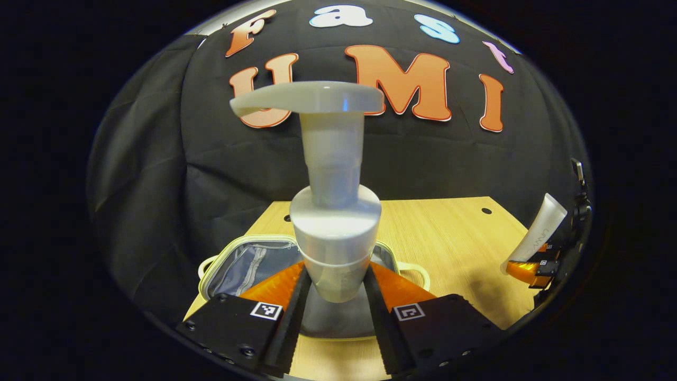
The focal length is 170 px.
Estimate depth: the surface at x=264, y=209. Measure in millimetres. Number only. 769
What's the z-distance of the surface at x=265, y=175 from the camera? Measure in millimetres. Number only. 664
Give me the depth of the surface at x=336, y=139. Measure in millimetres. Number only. 61
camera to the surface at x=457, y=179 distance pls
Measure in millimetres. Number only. 650
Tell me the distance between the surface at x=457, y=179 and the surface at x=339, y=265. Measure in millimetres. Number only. 802
